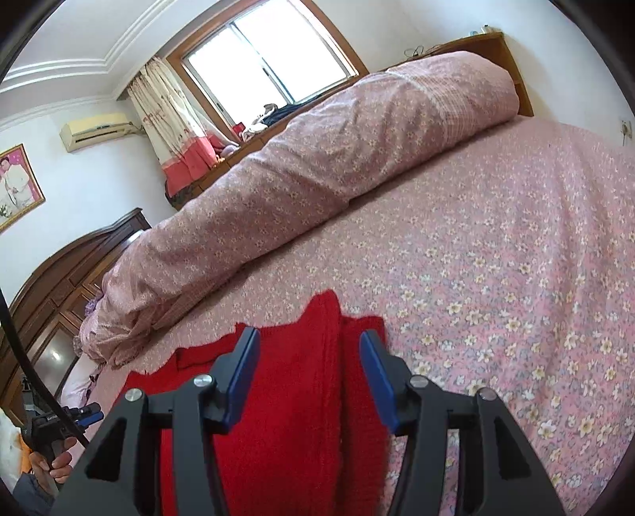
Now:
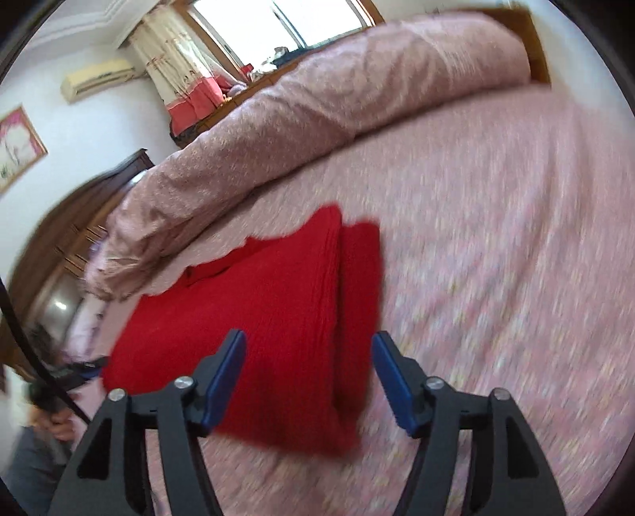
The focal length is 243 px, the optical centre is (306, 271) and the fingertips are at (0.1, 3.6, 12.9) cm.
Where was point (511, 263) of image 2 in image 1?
[540, 350]
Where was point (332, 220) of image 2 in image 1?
[330, 311]
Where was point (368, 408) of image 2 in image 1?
out of view
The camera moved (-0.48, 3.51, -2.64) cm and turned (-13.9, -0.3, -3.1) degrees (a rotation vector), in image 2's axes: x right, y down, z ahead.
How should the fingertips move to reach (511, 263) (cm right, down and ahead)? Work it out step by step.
Match in image 1: (540, 350)
Lens distortion: too large to triangulate
Depth: about 12.2 cm
Right of the camera: about 14.0 cm
Down from the camera: about -0.5 cm
From the fingertips = (right, down, depth) - fingertips = (14.0, -0.5, 12.2) - (0.1, 3.6, 12.9) = (13.9, -4.1, -0.7) cm
If I closed now, would that point be between the fingertips? no
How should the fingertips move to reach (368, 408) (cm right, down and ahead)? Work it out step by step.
Match in image 1: out of view, so can't triangulate
Depth: about 12.4 cm
Right of the camera: about 3.7 cm
Down from the camera: about 8.1 cm
From the fingertips = (right, down, depth) - fingertips = (3.7, 8.1, 12.4) - (0.1, 3.6, 12.9) = (3.6, 4.5, -0.5) cm
If I closed now, would that point be between the fingertips? no
